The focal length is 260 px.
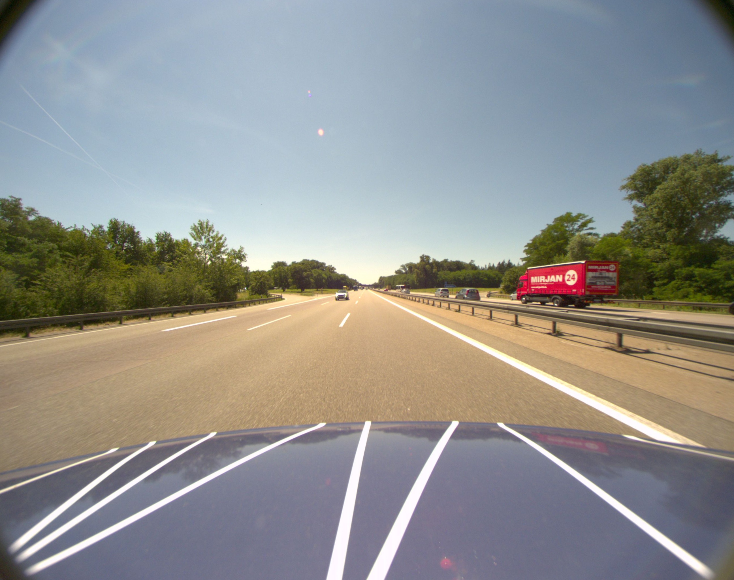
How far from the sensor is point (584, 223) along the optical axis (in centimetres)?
5095

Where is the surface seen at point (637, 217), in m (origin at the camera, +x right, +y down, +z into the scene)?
(63.71, -17.71, 61.08)

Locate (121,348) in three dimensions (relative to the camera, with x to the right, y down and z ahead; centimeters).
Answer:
(-796, 180, 830)

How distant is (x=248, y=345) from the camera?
8.24 metres

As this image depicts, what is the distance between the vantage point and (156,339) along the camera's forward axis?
384 inches

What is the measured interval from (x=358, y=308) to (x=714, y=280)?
68771 mm

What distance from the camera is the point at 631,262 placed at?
17.2 meters

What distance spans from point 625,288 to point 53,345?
29.7 meters

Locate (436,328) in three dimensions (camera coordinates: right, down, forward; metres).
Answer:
(2.81, 1.47, 10.68)

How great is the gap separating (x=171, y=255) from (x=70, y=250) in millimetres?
23121

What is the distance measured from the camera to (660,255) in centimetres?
5642

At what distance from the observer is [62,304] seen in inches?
511

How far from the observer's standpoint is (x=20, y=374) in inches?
229

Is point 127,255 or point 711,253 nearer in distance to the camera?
point 127,255

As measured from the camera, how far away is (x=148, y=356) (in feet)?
23.3

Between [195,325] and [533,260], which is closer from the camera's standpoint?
[195,325]

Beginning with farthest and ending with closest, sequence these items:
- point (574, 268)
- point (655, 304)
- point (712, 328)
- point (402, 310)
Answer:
point (655, 304), point (574, 268), point (402, 310), point (712, 328)

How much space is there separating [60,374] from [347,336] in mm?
6949

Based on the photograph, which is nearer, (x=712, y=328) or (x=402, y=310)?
(x=712, y=328)

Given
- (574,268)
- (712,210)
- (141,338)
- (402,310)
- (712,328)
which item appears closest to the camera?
(141,338)

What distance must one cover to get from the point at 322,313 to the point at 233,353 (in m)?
11.1

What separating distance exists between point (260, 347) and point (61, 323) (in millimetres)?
10868

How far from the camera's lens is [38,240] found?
24481 millimetres
